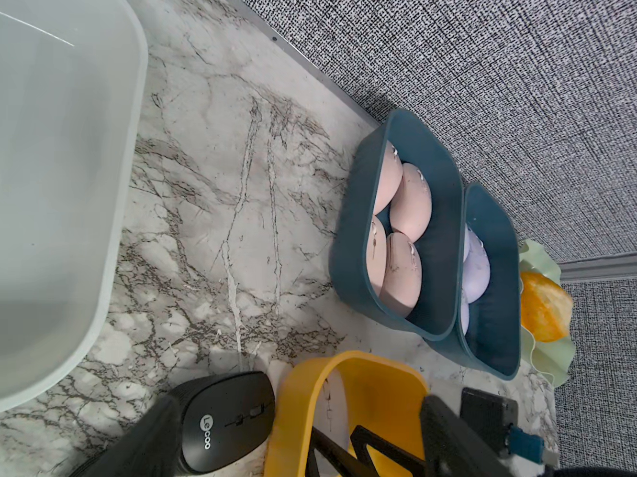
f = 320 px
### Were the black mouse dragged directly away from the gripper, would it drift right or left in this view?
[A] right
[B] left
[B] left

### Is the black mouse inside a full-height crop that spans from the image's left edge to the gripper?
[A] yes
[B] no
[A] yes

